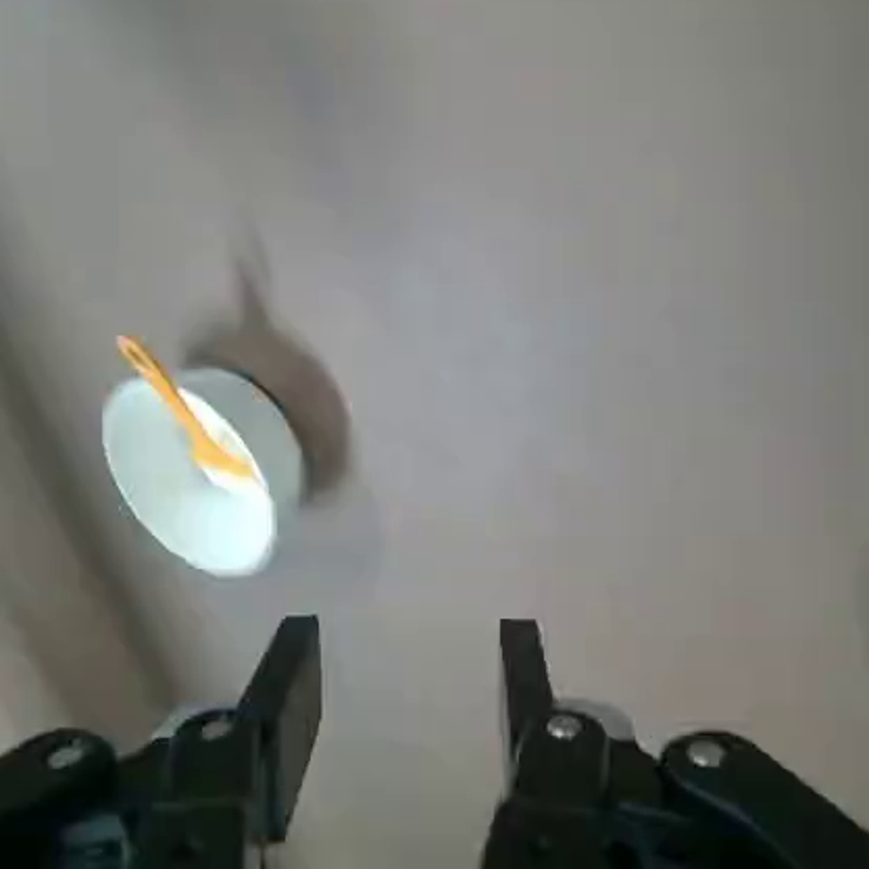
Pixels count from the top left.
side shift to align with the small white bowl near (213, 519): left: 13.5 cm
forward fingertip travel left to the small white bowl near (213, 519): 31.4 cm
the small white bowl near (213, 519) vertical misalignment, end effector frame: down: 6.9 cm
